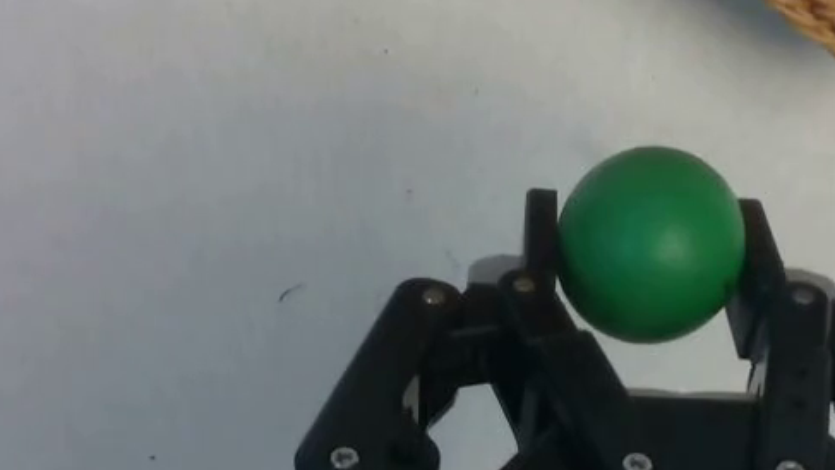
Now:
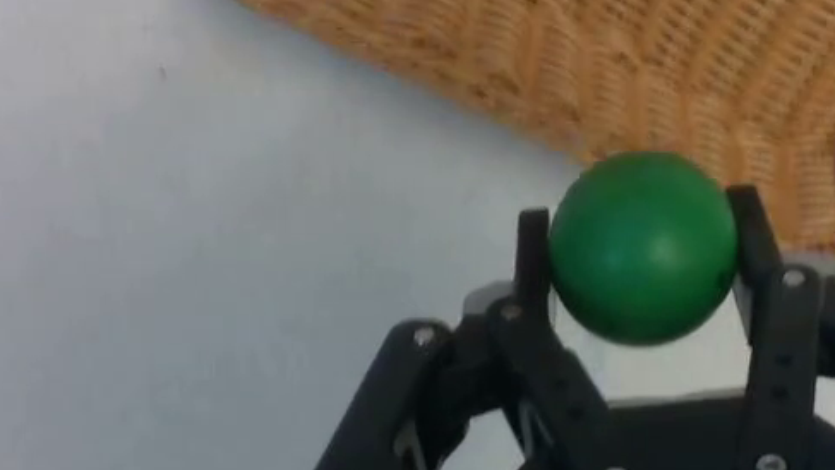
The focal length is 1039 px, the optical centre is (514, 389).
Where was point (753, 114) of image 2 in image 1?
out of view
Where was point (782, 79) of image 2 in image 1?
out of view
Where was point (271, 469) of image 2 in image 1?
[204, 292]
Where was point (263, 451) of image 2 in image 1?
[197, 268]
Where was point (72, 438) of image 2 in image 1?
out of view
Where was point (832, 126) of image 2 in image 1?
out of view
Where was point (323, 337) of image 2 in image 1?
[287, 125]
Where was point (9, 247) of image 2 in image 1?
out of view
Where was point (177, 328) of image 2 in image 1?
[119, 89]
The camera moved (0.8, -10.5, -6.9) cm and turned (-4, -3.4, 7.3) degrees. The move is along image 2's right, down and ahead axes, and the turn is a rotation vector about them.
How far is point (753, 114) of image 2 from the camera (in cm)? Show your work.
In image 1: out of view, so can't triangulate
Estimated depth ≈ 42.4 cm
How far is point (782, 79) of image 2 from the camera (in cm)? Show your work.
In image 1: out of view, so can't triangulate
Estimated depth ≈ 41.6 cm
